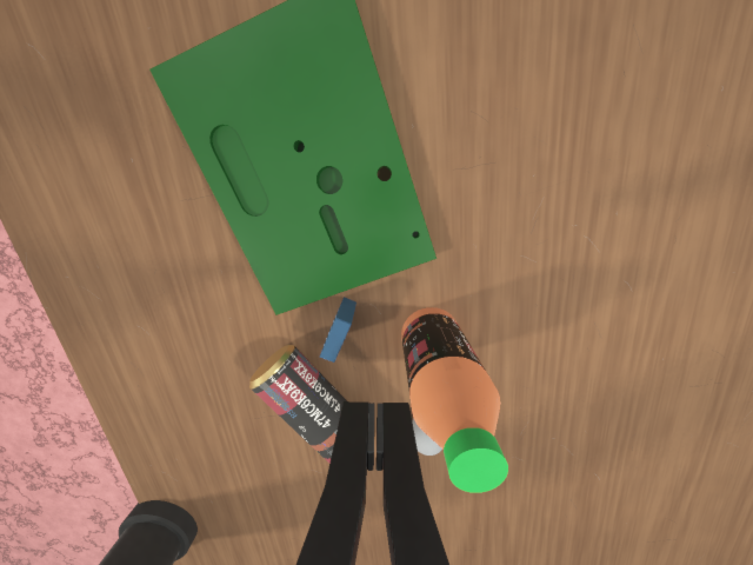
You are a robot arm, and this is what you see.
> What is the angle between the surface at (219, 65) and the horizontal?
approximately 0°
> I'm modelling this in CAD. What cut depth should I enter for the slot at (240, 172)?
approximately 0.4 centimetres
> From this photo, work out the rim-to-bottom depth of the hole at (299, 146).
approximately 1.2 centimetres
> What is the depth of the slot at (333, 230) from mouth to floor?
approximately 0.9 centimetres
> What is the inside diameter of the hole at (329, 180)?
approximately 2.2 centimetres
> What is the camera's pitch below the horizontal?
approximately 73°
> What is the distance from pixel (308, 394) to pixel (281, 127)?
approximately 22.7 centimetres
